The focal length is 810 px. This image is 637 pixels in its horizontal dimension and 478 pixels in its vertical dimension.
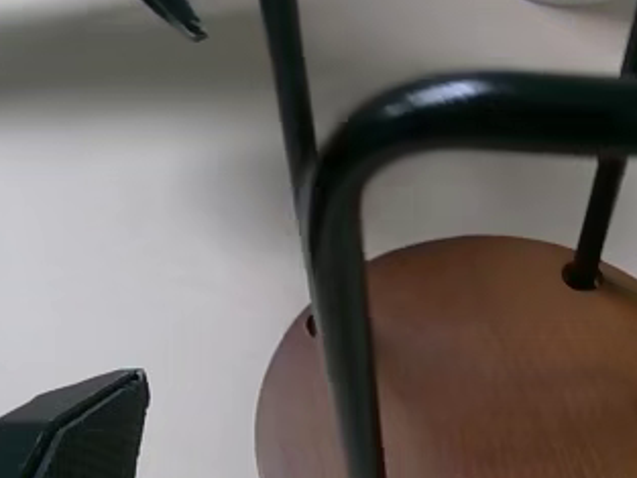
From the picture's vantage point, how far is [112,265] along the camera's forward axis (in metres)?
0.228

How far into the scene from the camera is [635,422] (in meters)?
0.167

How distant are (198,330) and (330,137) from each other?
0.147m

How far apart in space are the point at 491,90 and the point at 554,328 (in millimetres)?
138

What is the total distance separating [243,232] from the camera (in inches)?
9.12

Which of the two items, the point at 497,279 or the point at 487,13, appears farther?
the point at 487,13

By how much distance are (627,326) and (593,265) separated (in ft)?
0.053

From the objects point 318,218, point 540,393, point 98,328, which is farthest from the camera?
point 98,328

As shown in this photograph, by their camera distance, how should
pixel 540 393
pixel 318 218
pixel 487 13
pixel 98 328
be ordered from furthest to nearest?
1. pixel 487 13
2. pixel 98 328
3. pixel 540 393
4. pixel 318 218

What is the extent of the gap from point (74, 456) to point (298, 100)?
0.075 metres

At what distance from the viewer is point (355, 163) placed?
0.219 feet

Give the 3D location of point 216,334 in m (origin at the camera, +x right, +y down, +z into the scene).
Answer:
(-0.026, 0.025, 0.207)

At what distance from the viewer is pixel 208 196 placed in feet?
0.801

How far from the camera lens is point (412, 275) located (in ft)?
0.660

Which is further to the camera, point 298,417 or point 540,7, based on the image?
point 540,7

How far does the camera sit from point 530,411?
6.75 inches

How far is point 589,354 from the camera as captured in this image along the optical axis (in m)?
0.180

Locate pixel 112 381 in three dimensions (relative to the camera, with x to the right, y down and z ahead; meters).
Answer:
(-0.024, 0.017, 0.094)

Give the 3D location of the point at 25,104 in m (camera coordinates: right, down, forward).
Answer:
(-0.102, -0.046, 0.284)

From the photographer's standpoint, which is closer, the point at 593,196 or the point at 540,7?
the point at 593,196

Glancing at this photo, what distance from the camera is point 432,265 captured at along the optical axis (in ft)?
0.666
